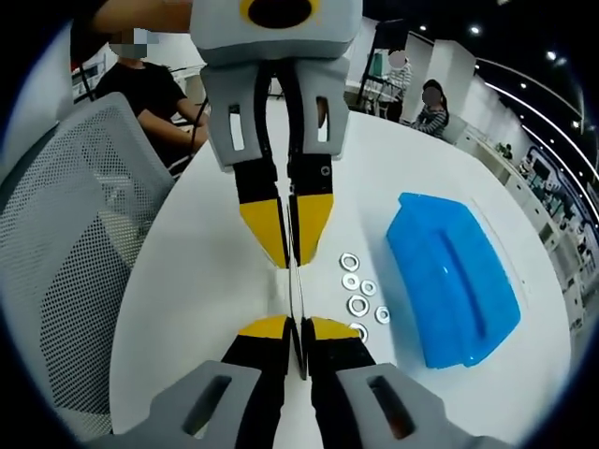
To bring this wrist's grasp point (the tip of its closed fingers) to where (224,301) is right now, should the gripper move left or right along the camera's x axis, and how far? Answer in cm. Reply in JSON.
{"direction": "left", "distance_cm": 6.3}

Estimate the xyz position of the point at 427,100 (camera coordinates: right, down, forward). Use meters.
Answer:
(1.293, -1.312, 1.396)

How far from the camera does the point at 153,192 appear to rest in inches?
7.88

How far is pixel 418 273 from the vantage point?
0.148m

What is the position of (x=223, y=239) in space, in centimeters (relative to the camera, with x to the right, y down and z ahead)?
(-7.3, 1.1, 17.5)

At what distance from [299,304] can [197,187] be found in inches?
7.27

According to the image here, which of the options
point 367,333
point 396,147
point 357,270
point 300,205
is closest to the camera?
point 300,205

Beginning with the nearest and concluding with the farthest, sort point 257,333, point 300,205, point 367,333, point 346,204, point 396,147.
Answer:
point 257,333
point 300,205
point 367,333
point 346,204
point 396,147

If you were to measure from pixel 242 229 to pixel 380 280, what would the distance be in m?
0.140

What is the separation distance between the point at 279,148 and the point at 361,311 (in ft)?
0.902

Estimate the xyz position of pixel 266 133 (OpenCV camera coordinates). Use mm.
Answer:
(-19, -52, 99)

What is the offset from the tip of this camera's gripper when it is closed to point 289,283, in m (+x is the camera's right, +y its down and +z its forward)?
(-0.013, -0.018, 0.026)

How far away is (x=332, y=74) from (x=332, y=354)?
13.8 centimetres

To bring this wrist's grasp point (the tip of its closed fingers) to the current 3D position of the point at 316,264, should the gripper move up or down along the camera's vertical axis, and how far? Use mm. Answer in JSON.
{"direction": "up", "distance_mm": 30}

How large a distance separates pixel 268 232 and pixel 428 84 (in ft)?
7.425

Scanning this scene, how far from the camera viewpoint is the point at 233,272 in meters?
0.155

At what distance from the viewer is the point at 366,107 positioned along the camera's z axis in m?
1.896

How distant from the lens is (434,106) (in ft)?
4.481

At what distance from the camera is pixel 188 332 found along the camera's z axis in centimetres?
11.4

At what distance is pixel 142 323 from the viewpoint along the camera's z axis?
107 mm

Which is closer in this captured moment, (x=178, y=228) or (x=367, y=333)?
(x=367, y=333)

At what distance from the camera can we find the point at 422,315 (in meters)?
0.135

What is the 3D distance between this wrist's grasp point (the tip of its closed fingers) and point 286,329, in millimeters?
35

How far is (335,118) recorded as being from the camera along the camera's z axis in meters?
0.095

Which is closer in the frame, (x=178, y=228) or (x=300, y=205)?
(x=300, y=205)

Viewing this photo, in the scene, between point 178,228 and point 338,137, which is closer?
point 338,137

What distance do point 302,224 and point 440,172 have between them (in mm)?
451
